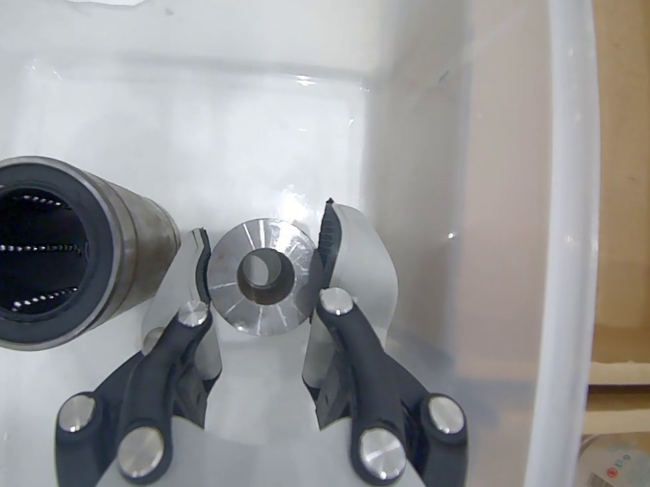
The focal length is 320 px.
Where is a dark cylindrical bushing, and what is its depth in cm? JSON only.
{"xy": [43, 251], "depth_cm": 11.5}
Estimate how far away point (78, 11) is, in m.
0.123
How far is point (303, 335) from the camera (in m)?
0.155
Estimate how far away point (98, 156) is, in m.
0.152
